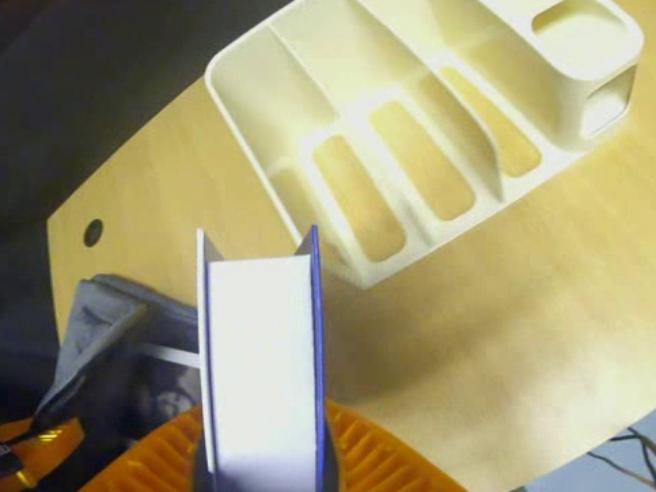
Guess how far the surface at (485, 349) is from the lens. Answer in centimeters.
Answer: ~36.9 cm
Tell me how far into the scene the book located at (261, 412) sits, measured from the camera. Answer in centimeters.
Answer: ~11.7 cm
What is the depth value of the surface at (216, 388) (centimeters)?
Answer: ~11.7 cm
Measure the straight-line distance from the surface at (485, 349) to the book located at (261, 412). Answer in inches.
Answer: ~12.0 in
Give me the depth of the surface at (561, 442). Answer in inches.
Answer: ~12.2 in
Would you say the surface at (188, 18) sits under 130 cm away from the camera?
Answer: yes
